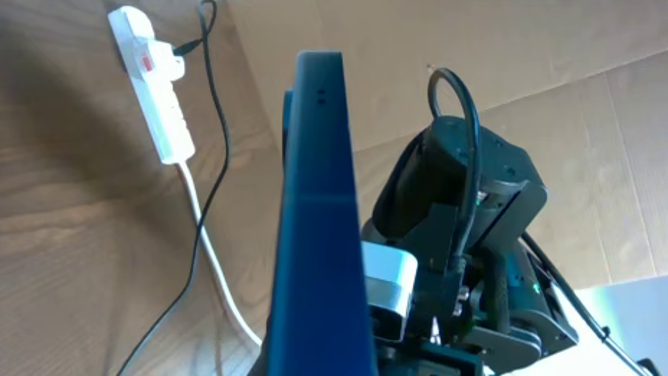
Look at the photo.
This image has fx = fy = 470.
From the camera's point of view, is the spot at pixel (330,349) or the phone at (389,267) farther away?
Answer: The phone at (389,267).
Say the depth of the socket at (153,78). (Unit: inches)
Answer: Approximately 23 inches.
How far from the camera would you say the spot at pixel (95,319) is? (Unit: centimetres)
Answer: Approximately 42 centimetres.
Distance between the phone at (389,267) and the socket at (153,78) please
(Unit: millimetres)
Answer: Approximately 515 millimetres.
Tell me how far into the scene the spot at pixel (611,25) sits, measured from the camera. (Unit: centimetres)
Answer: Approximately 84 centimetres.
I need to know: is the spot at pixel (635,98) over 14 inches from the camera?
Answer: Yes.
